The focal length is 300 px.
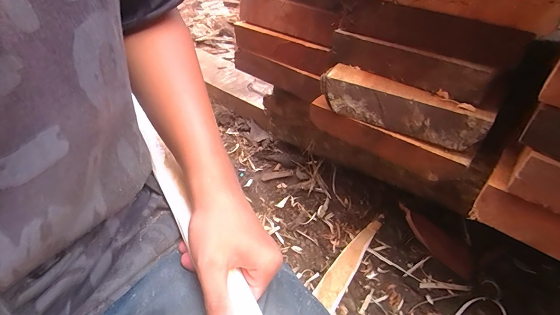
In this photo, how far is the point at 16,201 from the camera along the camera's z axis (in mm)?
168

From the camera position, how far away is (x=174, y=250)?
0.891 feet

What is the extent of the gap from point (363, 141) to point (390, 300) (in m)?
0.27

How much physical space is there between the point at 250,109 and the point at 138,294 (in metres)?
0.54

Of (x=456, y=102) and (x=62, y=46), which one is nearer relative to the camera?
(x=62, y=46)

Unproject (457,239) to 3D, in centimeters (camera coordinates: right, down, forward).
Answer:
(30.2, 13.9, 50.7)

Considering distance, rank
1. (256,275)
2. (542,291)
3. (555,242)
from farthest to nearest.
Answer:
1. (542,291)
2. (555,242)
3. (256,275)

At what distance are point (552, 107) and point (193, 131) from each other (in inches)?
11.85

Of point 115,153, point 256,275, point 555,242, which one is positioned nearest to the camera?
point 115,153

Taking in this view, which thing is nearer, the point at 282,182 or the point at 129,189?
the point at 129,189

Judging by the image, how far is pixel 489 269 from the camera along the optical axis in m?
0.48

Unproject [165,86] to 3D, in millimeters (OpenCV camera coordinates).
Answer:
(-109, -68, 283)

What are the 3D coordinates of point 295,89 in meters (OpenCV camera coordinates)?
(0.026, -0.111, 0.488)

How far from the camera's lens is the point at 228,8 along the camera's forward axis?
1.35 metres

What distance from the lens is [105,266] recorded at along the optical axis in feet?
0.76

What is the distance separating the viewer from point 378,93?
13.84 inches

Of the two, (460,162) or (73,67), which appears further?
(460,162)

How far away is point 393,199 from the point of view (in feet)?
1.82

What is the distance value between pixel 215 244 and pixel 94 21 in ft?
0.56

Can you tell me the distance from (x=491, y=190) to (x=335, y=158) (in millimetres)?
323

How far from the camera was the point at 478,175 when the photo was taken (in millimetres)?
426

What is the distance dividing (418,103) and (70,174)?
1.063 ft

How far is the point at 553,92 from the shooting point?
0.23 m
